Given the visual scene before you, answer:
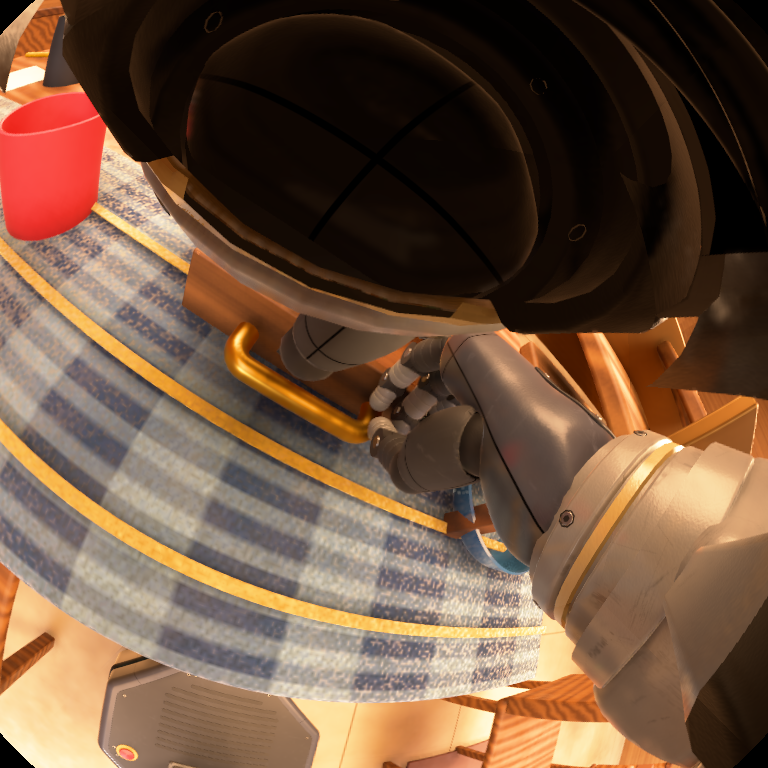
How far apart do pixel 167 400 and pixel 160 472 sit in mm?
45

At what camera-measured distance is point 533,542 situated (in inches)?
2.56

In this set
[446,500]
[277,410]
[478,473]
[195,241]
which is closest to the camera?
[195,241]

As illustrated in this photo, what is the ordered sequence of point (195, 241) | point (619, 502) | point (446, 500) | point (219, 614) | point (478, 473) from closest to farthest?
point (195, 241)
point (619, 502)
point (478, 473)
point (219, 614)
point (446, 500)

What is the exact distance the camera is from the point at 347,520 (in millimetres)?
201

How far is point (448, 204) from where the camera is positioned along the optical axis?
0.03m

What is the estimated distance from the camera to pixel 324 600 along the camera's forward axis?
16.2cm

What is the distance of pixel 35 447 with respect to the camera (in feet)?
0.30

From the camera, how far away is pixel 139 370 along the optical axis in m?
0.15

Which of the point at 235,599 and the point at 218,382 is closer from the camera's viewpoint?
the point at 235,599

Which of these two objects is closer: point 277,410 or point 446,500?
point 277,410

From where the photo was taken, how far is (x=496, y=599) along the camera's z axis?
0.794 feet

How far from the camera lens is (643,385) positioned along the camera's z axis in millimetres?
226

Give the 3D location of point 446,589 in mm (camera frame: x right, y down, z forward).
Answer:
(52, 171, 218)

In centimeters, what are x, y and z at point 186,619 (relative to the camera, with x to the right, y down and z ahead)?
(-10.6, 12.6, 11.0)

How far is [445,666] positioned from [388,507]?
0.498 feet

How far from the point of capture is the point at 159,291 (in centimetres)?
18.4

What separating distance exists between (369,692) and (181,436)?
211mm

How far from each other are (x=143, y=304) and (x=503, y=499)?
9.51 inches

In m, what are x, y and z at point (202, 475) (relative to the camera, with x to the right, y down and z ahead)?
(-0.106, 0.054, 0.157)

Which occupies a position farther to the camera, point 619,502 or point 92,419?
point 92,419

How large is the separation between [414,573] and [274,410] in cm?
16.1

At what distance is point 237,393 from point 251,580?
0.12 m
